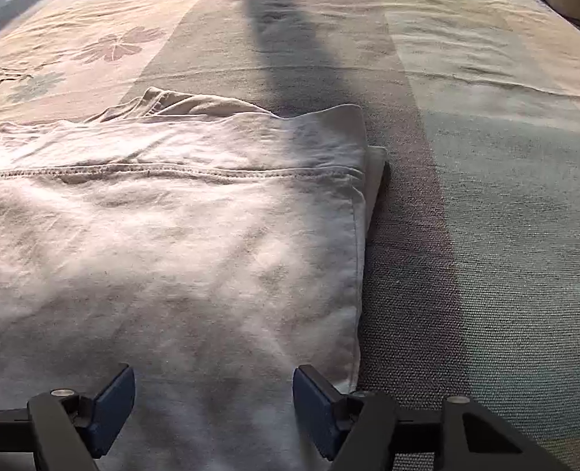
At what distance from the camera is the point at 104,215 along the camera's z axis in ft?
0.75

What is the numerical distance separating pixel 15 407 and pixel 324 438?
0.14m

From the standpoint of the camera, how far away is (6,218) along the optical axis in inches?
9.03

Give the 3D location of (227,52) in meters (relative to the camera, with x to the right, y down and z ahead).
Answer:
(-0.055, -0.180, 0.390)

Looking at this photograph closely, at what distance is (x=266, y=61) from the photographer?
36.9 centimetres

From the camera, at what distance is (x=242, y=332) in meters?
0.18

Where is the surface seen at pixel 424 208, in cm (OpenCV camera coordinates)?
(7.8, -1.6, 23.9)

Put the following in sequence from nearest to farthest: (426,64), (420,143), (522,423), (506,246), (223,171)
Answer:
(522,423)
(506,246)
(223,171)
(420,143)
(426,64)

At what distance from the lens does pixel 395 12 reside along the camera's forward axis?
465 mm

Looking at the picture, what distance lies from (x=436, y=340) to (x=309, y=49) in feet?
1.00

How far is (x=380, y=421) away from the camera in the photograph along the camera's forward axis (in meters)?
0.09

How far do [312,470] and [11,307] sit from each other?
0.17 metres

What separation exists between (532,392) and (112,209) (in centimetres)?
23.9

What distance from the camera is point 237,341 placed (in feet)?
0.59

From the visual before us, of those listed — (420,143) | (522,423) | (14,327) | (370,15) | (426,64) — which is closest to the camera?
(522,423)

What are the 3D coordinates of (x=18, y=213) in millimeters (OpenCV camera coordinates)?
(-168, -17, 230)

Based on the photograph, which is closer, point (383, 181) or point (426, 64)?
point (383, 181)

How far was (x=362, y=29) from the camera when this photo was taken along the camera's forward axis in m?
0.43

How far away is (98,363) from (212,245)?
0.08 metres

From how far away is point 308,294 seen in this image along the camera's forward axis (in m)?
0.19

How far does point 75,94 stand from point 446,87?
0.33 m

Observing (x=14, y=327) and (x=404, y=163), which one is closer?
(x=14, y=327)
